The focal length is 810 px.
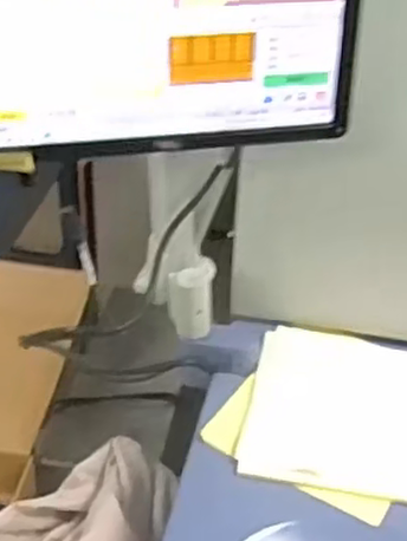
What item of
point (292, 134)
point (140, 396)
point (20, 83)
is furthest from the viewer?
point (140, 396)

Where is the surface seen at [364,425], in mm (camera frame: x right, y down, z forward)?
(176, 169, 899)

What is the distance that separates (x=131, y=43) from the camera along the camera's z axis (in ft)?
2.412

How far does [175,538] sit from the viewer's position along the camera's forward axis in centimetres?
74.9

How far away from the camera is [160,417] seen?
61.88 inches

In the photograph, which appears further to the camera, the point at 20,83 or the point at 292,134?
the point at 292,134

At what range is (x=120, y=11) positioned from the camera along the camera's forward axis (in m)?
0.720

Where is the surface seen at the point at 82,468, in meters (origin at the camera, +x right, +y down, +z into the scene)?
(-0.155, 0.252, 1.043)

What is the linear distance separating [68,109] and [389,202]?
443mm

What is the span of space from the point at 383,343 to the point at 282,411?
0.201m

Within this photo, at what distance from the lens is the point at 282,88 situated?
78.8 cm

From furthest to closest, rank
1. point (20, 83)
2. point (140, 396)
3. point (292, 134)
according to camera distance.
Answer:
point (140, 396) → point (292, 134) → point (20, 83)

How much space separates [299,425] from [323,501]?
0.314 feet

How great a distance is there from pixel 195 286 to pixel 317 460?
0.771 ft

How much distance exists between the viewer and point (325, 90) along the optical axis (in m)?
0.795

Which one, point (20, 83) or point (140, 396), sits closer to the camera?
point (20, 83)

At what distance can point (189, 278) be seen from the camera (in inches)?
37.93

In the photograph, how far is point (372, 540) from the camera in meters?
0.781

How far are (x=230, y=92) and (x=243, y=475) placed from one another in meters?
0.380

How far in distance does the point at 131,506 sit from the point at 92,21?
0.581 meters

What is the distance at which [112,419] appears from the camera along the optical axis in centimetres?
156.4

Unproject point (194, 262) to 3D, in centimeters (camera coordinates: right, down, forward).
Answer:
(-1.1, -0.9, 97.3)
